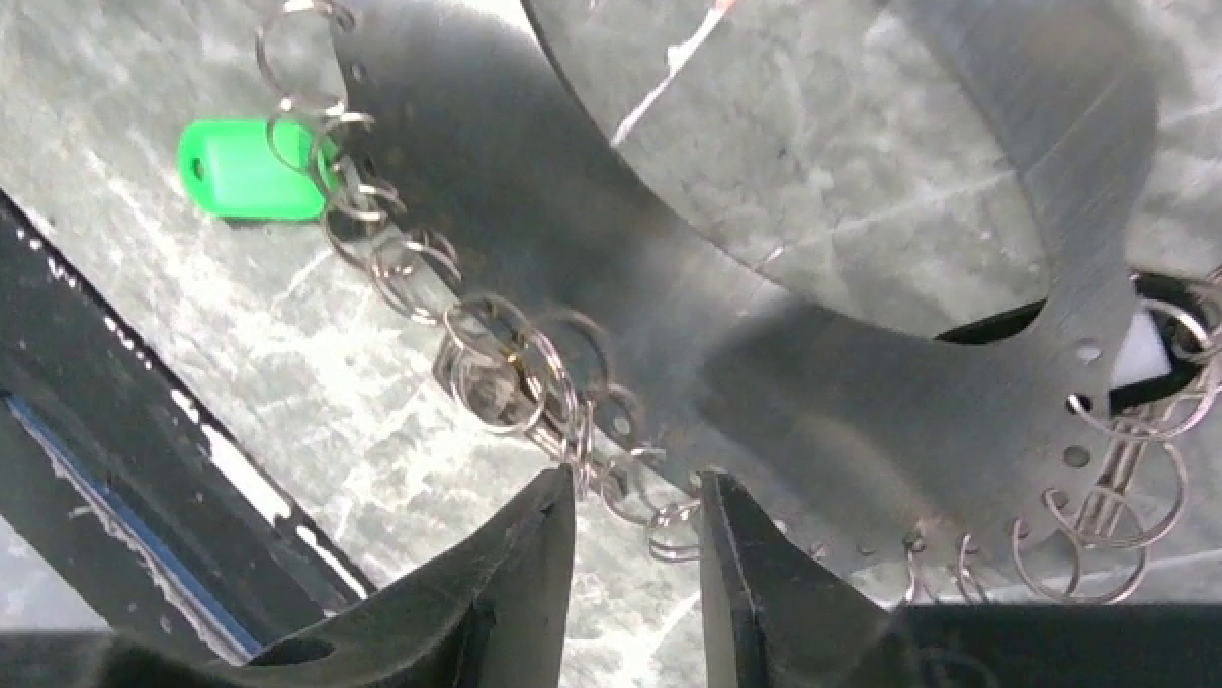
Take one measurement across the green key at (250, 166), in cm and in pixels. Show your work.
Real size ≈ 2.3 cm
Edge pixels: (250, 120), (250, 219)
Size in pixels = 219 − 120 = 99 px
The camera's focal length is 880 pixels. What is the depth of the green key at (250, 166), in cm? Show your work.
Depth = focal length × real size / size in pixels = 880 × 2.3 / 99 = 20.4 cm
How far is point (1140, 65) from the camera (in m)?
0.130
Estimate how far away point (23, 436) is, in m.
0.282
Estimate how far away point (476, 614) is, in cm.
8.3
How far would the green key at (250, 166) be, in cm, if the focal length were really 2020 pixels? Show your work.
Depth = focal length × real size / size in pixels = 2020 × 2.3 / 99 = 46.9 cm
